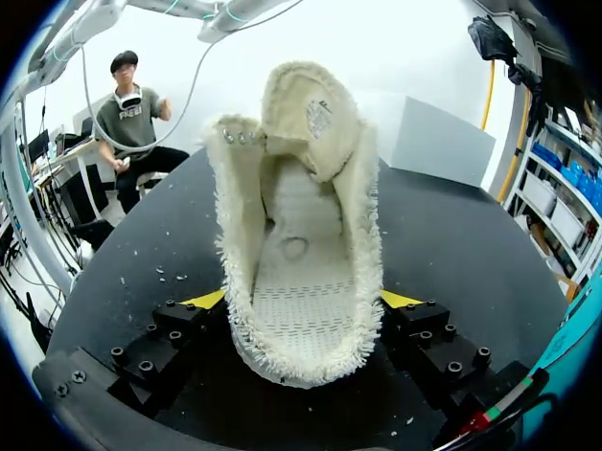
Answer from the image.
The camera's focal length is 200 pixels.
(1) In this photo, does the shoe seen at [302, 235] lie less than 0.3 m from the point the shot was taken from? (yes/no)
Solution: yes
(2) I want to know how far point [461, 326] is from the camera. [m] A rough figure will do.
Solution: 0.10 m
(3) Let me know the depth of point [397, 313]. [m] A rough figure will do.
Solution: 0.07 m
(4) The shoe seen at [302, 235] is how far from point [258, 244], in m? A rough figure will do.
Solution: 0.03 m
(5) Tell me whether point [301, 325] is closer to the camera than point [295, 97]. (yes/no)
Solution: yes
